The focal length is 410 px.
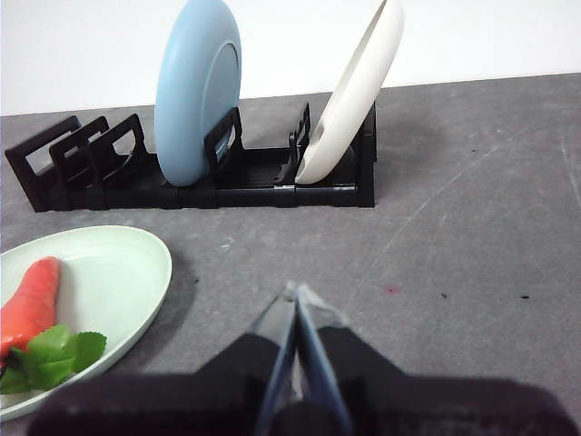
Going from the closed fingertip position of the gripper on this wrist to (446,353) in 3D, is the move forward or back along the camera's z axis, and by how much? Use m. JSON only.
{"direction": "forward", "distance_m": 0.119}

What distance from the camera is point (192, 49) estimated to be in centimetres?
34.9

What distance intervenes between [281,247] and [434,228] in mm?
136

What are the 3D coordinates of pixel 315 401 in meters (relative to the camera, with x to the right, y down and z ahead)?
(0.004, 0.043, 0.096)

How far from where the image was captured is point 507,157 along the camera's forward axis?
45.1 cm

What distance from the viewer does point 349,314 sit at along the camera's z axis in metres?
0.290

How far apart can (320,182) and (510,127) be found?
0.901 ft

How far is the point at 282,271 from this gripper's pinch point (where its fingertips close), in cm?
20.7

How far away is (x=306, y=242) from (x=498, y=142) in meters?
0.282

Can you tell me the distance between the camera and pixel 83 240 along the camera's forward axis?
386 millimetres

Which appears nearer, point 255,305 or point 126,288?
point 255,305

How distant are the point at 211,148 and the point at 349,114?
0.533 ft

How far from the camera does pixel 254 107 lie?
2.392 ft

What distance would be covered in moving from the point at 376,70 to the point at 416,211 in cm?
13.8

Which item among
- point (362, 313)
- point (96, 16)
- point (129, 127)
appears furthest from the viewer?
point (96, 16)

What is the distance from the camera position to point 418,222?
14.65 inches

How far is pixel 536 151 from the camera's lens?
0.455 metres

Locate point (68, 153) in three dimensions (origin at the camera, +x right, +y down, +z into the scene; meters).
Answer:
(-0.267, -0.074, 0.479)

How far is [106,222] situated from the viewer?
44.5 cm

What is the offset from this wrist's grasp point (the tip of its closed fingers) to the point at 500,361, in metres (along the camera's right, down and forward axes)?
(0.120, 0.060, 0.110)

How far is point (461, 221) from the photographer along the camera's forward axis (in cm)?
36.4

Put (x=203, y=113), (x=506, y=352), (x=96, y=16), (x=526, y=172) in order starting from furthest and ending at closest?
(x=96, y=16) > (x=526, y=172) > (x=203, y=113) > (x=506, y=352)

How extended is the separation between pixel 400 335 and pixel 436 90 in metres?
0.522

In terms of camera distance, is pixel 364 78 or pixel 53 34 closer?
pixel 364 78

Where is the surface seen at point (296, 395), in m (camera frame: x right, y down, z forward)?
(-0.001, 0.098, 0.224)

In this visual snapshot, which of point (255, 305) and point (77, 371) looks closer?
point (77, 371)

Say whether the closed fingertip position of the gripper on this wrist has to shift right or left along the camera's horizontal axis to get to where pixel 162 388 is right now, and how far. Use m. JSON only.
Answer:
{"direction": "left", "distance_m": 0.018}
